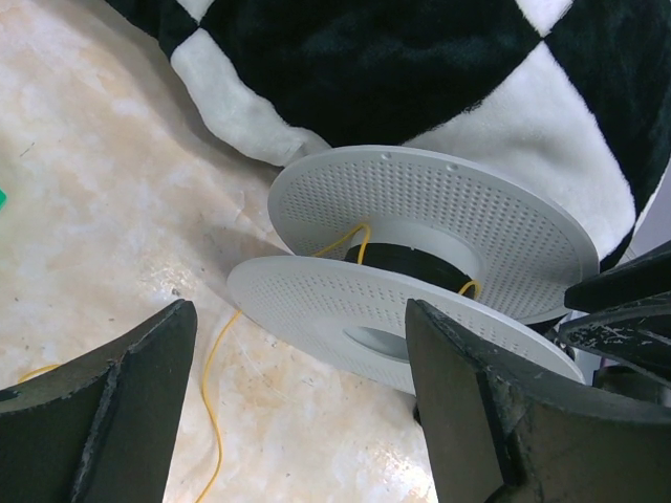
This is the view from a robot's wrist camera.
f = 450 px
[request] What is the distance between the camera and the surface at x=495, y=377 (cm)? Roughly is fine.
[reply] 9
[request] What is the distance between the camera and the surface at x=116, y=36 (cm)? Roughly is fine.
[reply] 31
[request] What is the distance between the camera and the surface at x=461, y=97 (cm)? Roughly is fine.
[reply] 26
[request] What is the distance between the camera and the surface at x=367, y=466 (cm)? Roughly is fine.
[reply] 36
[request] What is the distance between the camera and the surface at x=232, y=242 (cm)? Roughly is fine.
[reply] 33
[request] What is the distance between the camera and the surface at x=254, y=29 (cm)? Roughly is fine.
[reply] 26
